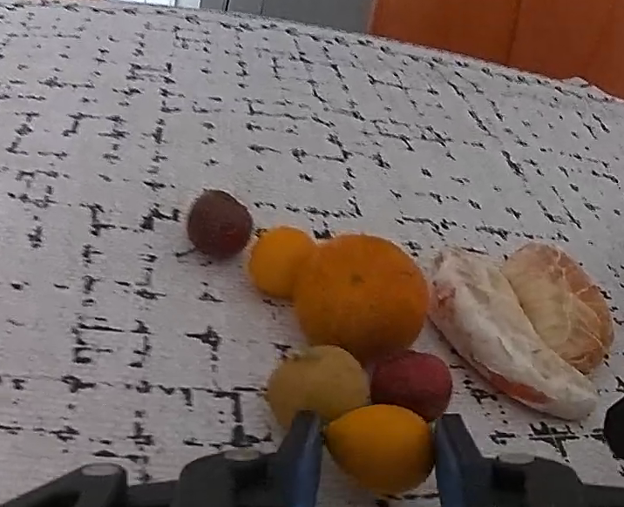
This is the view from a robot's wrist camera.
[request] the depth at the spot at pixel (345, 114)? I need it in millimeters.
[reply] 365 mm
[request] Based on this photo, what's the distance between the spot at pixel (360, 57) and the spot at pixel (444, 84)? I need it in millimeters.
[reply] 68 mm
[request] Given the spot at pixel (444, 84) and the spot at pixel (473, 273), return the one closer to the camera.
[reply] the spot at pixel (473, 273)
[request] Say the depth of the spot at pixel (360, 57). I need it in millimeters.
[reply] 468 mm
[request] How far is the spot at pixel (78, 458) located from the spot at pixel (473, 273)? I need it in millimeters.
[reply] 155 mm
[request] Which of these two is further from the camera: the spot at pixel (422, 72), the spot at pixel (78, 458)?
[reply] the spot at pixel (422, 72)
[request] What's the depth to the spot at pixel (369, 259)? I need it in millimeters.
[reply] 202 mm
